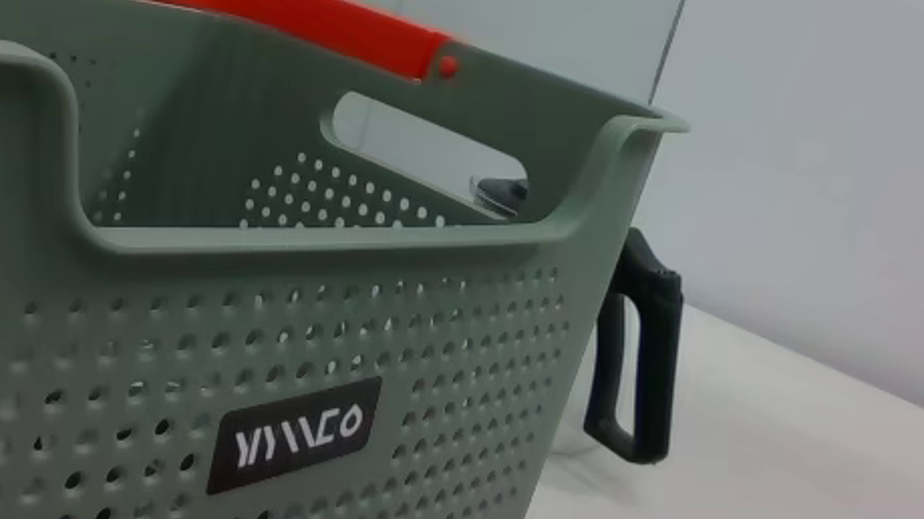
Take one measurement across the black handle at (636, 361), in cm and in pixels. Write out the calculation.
Physical size ≈ 10.0 cm
Edges: (623, 460), (652, 250)
Size in pixels = √((652 − 623)² + (460 − 250)²) = 212 px
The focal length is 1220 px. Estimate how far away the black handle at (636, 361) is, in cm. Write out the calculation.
Distance from the camera = focal length × physical size / size in pixels = 1220 × 10.0 / 212 = 57.5 cm
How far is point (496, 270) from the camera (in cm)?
35.7
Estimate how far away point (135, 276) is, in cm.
25.6
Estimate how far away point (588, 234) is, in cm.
38.7
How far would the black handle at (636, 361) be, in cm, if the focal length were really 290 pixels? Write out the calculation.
Distance from the camera = focal length × physical size / size in pixels = 290 × 10.0 / 212 = 13.7 cm
